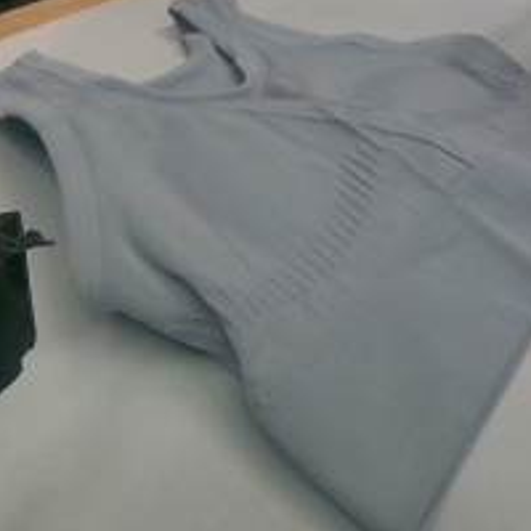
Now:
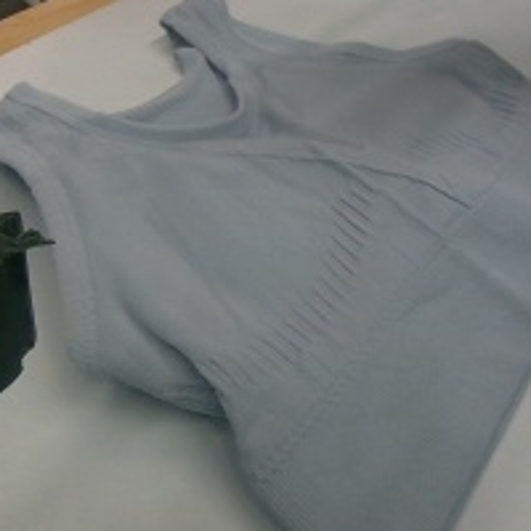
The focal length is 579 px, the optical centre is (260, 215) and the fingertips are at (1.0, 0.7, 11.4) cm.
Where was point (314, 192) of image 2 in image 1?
[321, 149]
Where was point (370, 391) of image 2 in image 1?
[376, 332]
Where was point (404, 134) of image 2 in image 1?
[408, 108]
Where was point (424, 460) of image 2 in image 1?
[430, 400]
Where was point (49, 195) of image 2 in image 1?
[57, 138]
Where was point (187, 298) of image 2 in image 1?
[194, 236]
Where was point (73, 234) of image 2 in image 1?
[80, 173]
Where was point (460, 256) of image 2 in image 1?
[466, 212]
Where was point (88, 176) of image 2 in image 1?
[98, 124]
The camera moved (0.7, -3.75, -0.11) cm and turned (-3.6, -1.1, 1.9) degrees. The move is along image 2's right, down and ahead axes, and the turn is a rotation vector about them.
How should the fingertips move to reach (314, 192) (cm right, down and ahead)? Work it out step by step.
Same point in image 1: (321, 149)
Lens distortion: small
Without the rotation = (321, 149) rotated by (3.6, 1.1, -1.9) degrees = (330, 109)
Disparity in y = 109 - 192 = -83 px
Pixels from centre = 109 - 215 = -106 px
Depth = (focal length * move down - pixels from centre * move ahead) / disparity = (579 * (-3.75) - (-106) * (-0.11)) / (-83) = (-2171.25 - 11.66) / (-83) = -2182.91 / (-83) = 26.3 cm
Right of the camera = (x - centre x) * depth / focal length = (314 - 260) * 26.3 / 579 = 2.5 cm
Down from the camera = (y - centre y) * depth / focal length = (192 - 215) * 26.3 / 579 = -1.0 cm
From the fingertips = (right, down, depth) - fingertips = (2.5, -1.0, 26.3) - (1.0, 0.7, 11.4) = (1.5, -1.7, 14.9) cm
Would the fingertips close on that exact spot? no
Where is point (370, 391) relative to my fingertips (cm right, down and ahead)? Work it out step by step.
Same point in image 1: (376, 332)
Lens distortion: small
Without the rotation = (376, 332) rotated by (3.6, 1.1, -1.9) degrees = (390, 291)
Disparity in y = 291 - 391 = -100 px
Pixels from centre = 291 - 215 = 76 px
Depth = (focal length * move down - pixels from centre * move ahead) / disparity = (579 * (-3.75) - 76 * (-0.11)) / (-100) = (-2171.25 - (-8.36)) / (-100) = -2162.89 / (-100) = 21.6 cm
Right of the camera = (x - centre x) * depth / focal length = (370 - 260) * 21.6 / 579 = 4.1 cm
Down from the camera = (y - centre y) * depth / focal length = (391 - 215) * 21.6 / 579 = 6.6 cm
From the fingertips = (right, down, depth) - fingertips = (4.1, 6.6, 21.6) - (1.0, 0.7, 11.4) = (3.1, 5.9, 10.2) cm
Would the fingertips close on that exact spot? no
